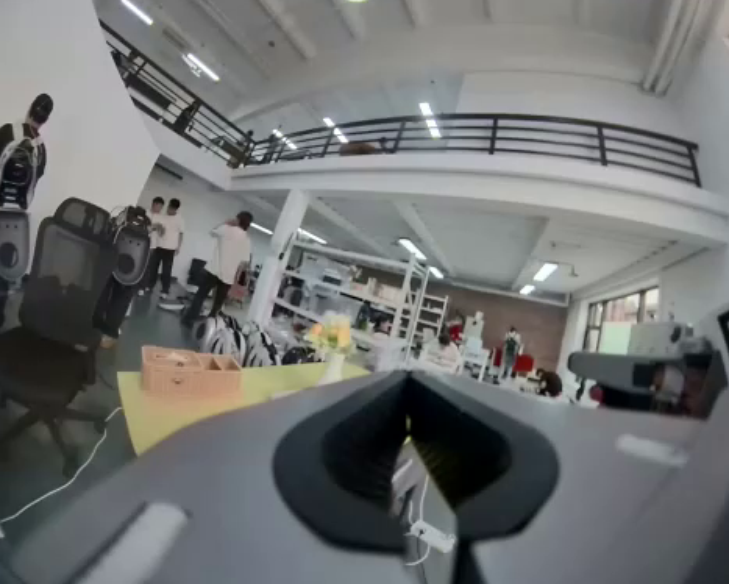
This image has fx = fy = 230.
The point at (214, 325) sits 2.44 m from the camera.
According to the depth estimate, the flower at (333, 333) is 0.83 m from the camera.
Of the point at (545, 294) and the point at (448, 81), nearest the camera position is the point at (448, 81).
